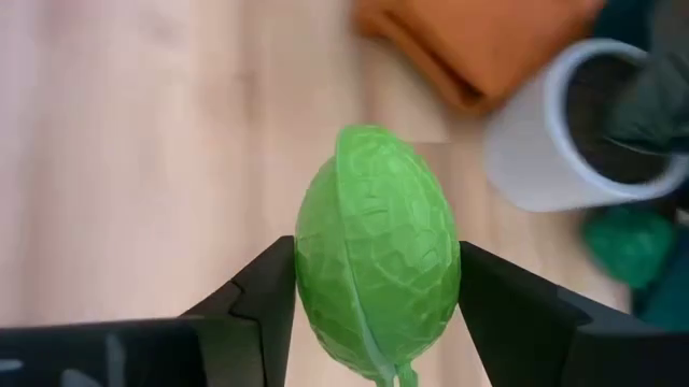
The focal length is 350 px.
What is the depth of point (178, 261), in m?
0.210
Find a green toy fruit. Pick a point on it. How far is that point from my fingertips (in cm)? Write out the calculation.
Where the fingertips would meet: at (374, 256), depth: about 10.9 cm
Green toy fruit: at (377, 253), depth: about 8.8 cm
Forward = object depth - fingertip depth = 8.8 - 10.9 = -2.1 cm
Right of the fingertips: about -0.1 cm
Down from the fingertips: about -0.4 cm
Total distance = sqrt(forward^2 + right^2 + down^2) = sqrt((-2.1)^2 + (-0.1)^2 + (-0.4)^2) = 2.1 cm
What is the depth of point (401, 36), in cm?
23.2
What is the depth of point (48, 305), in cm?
19.4
